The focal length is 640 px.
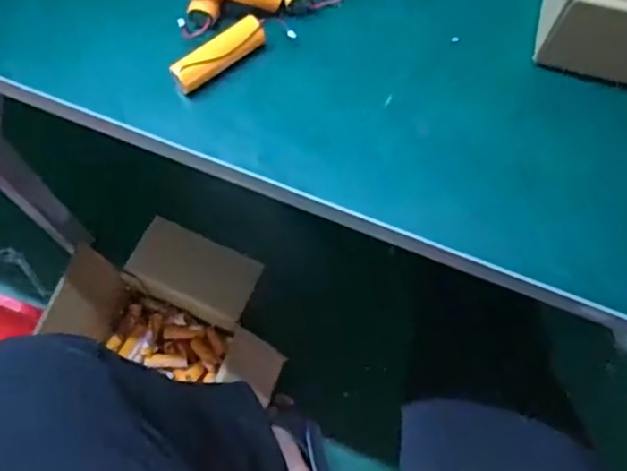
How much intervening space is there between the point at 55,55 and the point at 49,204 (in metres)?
0.543

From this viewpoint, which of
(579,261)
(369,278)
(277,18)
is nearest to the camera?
(579,261)

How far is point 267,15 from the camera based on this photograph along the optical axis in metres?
0.465

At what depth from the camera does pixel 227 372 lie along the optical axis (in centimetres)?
97.5

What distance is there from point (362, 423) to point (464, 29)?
71.6 centimetres

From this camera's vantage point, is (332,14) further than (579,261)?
Yes

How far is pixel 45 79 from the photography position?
459mm

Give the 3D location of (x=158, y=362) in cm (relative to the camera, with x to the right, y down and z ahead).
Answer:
(-26.7, 21.5, 107.9)

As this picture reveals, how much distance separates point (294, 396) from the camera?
1081 mm

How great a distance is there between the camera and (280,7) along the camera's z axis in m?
0.463

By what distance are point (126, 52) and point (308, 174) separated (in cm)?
17.4

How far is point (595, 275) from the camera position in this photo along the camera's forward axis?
0.421 meters

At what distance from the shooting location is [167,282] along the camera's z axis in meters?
1.035

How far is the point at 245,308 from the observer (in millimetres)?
1036

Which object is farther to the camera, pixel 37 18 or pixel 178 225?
pixel 178 225

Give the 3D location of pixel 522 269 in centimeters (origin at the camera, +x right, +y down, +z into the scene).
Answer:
(13.2, 2.1, 42.2)

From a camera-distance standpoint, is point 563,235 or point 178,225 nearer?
point 563,235

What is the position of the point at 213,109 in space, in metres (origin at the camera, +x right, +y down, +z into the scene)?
(-0.073, -0.090, 0.446)

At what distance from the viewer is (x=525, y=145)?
444mm

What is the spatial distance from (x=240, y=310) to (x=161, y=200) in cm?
21.9

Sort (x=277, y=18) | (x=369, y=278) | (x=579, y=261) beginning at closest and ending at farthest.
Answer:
(x=579, y=261)
(x=277, y=18)
(x=369, y=278)

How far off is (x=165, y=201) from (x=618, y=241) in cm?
72.1

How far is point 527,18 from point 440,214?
16.5 cm
